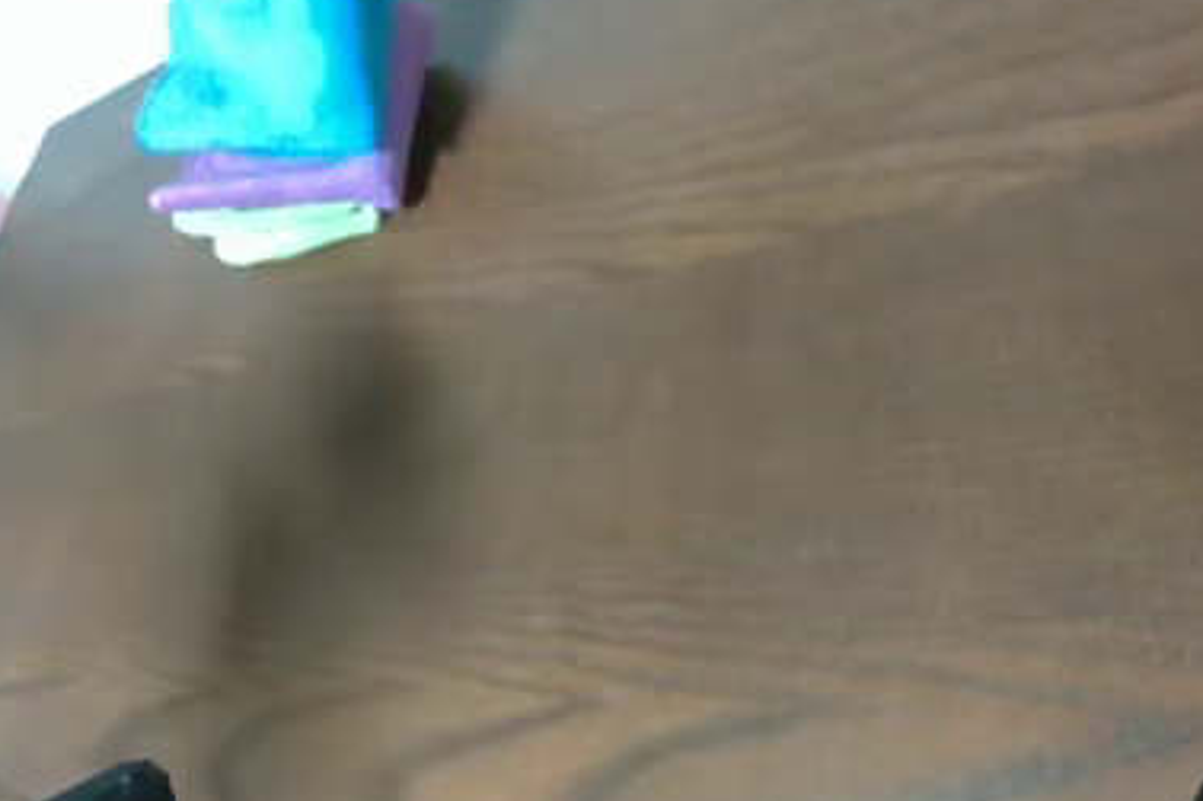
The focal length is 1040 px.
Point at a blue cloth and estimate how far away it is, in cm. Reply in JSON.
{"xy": [272, 87], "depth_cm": 50.7}
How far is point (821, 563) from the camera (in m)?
0.334
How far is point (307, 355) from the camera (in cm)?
56.0
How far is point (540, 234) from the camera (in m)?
0.485
